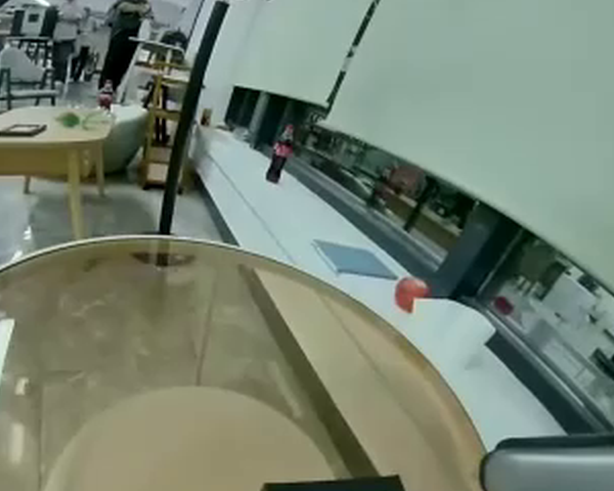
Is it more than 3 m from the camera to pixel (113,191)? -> no
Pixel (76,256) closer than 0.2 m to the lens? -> no
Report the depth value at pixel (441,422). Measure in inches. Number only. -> 12.6
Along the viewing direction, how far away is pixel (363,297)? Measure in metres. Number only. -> 0.678
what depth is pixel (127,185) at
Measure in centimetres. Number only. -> 196.5
